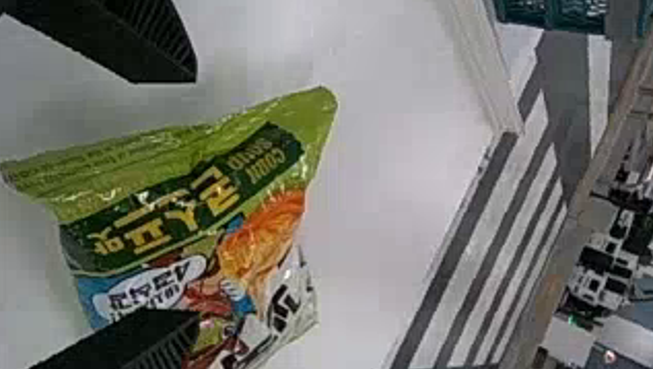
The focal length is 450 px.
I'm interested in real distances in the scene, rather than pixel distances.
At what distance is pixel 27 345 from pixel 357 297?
1.047 feet

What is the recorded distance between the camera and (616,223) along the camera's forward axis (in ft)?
25.601

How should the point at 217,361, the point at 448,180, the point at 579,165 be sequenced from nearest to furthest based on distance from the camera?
the point at 217,361, the point at 448,180, the point at 579,165

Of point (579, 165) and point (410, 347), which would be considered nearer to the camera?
point (410, 347)

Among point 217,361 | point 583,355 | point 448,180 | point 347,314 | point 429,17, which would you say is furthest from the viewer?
point 583,355

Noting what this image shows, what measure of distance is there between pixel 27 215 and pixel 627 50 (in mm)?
6640

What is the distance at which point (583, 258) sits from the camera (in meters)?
8.123

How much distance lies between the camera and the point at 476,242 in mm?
3233

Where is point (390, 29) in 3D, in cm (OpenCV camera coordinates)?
(5.7, -13.5, 39.1)

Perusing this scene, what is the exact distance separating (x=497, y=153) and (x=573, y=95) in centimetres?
169.5

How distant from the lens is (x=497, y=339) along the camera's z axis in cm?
503.4

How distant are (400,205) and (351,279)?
0.336 ft

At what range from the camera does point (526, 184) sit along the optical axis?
3.736 m

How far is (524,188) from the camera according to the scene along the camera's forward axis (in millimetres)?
3732

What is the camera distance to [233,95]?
0.974 ft

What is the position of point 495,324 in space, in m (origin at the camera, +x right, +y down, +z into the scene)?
(1.844, 1.530, 4.708)

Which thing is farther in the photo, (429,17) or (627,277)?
(627,277)

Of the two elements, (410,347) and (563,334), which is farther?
(563,334)

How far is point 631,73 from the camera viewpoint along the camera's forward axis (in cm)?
587.3

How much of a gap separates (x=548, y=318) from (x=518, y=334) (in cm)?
93.8

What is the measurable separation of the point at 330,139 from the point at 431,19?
0.543ft

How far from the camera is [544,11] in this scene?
486mm

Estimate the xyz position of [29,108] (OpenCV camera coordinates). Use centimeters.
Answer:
(-13.6, -3.5, 21.6)
